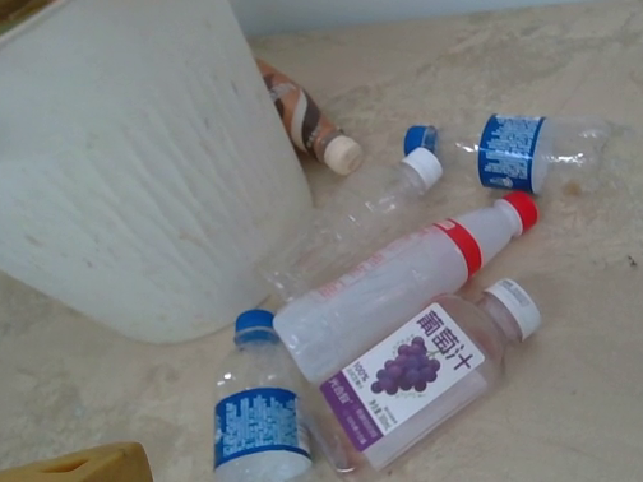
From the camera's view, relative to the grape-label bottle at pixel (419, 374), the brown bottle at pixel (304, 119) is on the left.
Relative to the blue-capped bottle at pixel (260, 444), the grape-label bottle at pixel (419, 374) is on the right in the image.
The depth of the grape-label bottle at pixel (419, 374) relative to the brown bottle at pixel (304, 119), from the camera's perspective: closer.
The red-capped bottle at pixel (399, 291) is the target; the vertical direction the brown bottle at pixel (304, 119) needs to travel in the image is down.
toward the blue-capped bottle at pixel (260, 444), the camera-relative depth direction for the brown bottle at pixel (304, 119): closer
